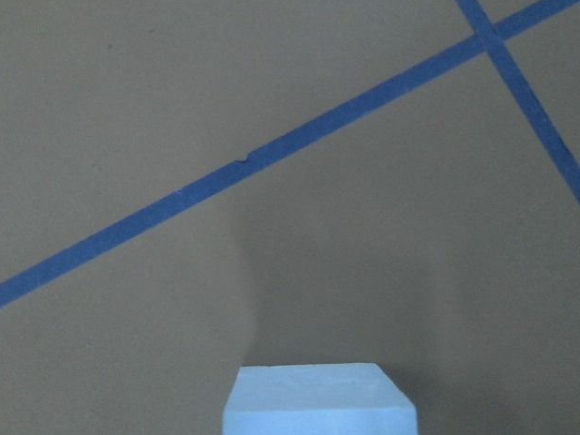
which one closer to camera, pixel x=390, y=400 or pixel x=202, y=242?

Going with pixel x=390, y=400.

what depth is pixel x=155, y=231 at
In millimeters, please.

Looks like 202 mm.

Say the depth of pixel x=535, y=318. In millimeters, please.

Roughly 200 mm.

Along the viewing direction, how far away is pixel x=427, y=226? In millimeters, please.

About 203 mm from the camera.

